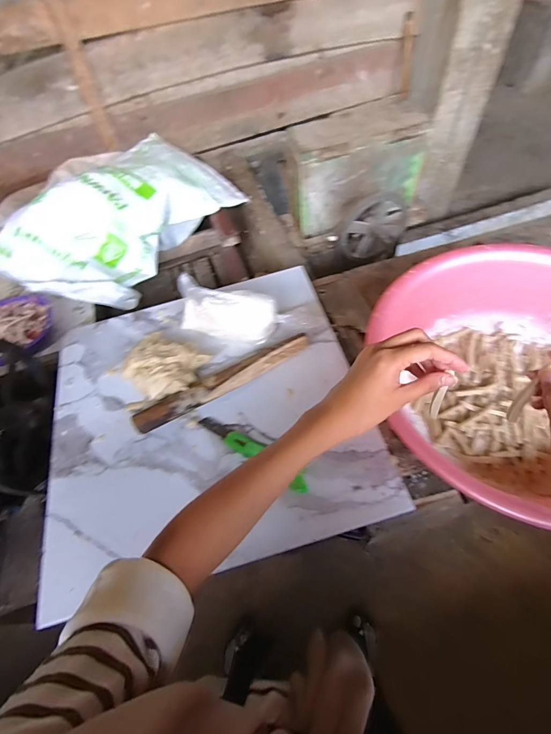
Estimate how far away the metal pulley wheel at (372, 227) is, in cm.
100.4
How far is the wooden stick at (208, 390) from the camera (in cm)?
59.1
